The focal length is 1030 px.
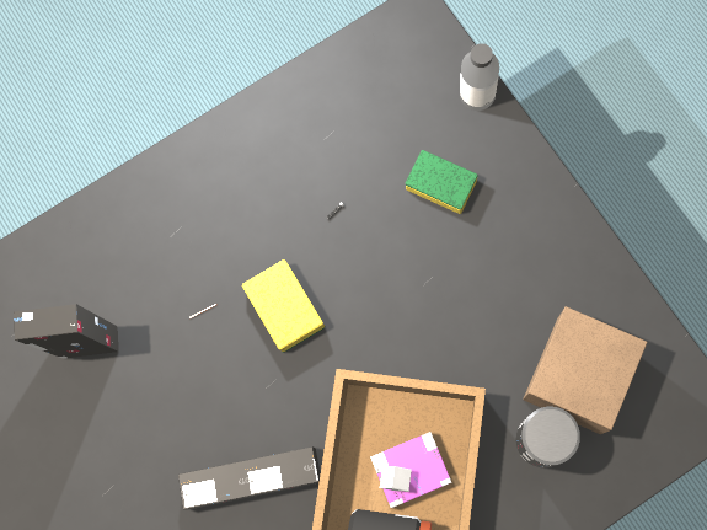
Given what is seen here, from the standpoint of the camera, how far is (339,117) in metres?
1.537

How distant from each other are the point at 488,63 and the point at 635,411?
52.0 cm

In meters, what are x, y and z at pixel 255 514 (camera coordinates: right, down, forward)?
(-0.134, 0.341, 1.418)

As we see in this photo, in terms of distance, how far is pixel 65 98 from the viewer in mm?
2257

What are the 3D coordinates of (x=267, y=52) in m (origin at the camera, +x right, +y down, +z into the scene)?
(-0.186, -0.462, 2.246)

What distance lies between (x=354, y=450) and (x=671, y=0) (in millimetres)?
1330

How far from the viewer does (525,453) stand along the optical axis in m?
1.329

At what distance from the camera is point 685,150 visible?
2124mm

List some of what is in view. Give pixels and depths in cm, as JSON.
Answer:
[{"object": "can", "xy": [547, 437], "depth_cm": 130.2}, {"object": "bottle", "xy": [478, 78], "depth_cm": 141.8}, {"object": "sponge", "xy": [442, 181], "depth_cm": 147.3}, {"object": "box", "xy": [421, 466], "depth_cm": 138.3}]

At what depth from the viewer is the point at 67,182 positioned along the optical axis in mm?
2214

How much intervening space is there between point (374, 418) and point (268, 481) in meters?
0.167

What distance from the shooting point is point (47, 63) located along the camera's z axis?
2280 millimetres

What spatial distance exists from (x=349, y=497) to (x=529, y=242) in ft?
1.439

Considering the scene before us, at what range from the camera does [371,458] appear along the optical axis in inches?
54.74

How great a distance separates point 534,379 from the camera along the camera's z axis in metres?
1.338
